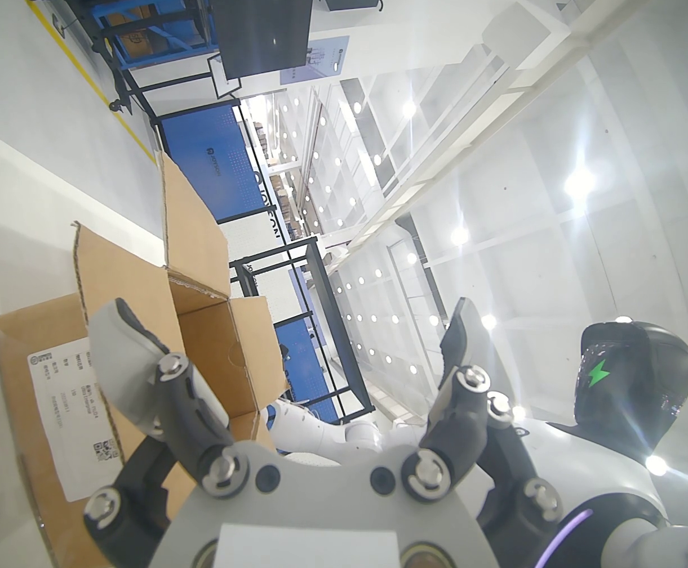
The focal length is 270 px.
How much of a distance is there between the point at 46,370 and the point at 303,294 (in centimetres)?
308.3

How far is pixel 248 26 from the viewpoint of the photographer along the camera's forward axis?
6.337ft

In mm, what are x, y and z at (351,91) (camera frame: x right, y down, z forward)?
(149, -3804, 5286)

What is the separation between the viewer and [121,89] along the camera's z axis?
2102 mm

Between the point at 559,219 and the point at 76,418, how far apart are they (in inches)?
213.45

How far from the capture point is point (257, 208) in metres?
3.208

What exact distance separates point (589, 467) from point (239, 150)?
376.9 cm

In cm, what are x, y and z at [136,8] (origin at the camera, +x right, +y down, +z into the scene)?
(-169.7, -227.7, 190.7)

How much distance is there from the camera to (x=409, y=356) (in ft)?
22.699

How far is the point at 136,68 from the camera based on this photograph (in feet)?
8.137

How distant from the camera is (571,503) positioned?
347 millimetres

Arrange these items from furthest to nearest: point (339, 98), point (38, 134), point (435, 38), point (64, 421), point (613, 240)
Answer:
point (339, 98) > point (613, 240) > point (435, 38) > point (38, 134) > point (64, 421)

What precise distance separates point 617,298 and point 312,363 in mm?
4707

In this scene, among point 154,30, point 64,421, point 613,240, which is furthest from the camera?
point 613,240

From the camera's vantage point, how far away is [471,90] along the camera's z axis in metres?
4.215

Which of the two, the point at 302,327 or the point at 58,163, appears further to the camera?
the point at 302,327

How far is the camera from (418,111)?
16.328ft

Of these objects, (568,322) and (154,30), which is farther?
(568,322)

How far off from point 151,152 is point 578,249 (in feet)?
19.317

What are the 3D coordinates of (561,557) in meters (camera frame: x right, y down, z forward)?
(0.295, 0.366, 0.325)

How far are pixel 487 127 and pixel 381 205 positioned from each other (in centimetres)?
235.7

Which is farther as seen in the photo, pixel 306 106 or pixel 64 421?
pixel 306 106

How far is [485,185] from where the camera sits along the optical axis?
16.324ft
